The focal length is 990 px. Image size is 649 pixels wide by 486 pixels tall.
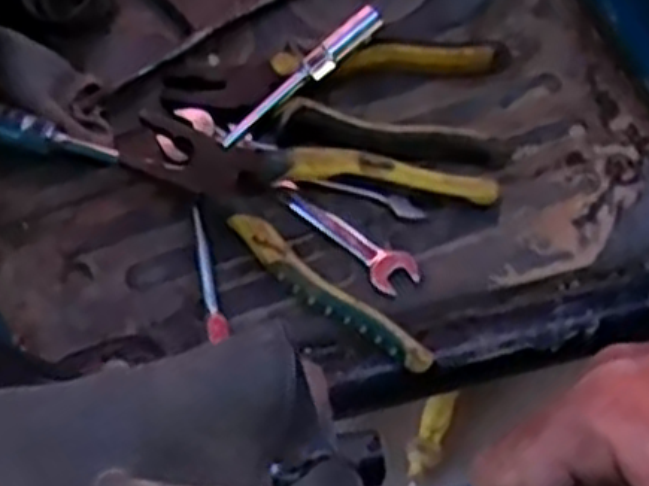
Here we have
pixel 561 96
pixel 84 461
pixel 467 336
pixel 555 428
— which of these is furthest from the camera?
pixel 561 96

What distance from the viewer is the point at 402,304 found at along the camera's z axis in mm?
509

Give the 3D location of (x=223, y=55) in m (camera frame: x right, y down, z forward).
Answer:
(-0.060, -0.111, 0.587)

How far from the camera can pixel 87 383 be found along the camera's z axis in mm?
220

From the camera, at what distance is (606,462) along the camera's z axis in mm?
273

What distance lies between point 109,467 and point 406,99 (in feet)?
1.319

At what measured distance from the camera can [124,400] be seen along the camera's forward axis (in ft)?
0.727

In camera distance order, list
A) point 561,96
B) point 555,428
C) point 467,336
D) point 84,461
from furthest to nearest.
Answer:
1. point 561,96
2. point 467,336
3. point 555,428
4. point 84,461

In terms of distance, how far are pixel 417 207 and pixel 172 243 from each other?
13.3cm

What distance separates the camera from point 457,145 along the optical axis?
0.536 m

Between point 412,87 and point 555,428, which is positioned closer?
point 555,428

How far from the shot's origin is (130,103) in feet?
1.868

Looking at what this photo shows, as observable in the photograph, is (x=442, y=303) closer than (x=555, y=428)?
No

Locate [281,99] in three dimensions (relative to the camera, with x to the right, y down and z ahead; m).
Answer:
(-0.024, -0.080, 0.549)

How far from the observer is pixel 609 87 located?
1.876 ft

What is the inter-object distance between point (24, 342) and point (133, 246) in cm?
7.7

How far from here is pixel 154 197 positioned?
1.784ft

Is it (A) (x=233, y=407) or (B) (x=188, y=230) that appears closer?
(A) (x=233, y=407)

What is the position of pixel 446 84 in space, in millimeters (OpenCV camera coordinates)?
(71, -93, 581)

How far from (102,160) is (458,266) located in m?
0.207

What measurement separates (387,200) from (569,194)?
0.325 ft

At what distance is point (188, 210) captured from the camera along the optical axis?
0.531 m
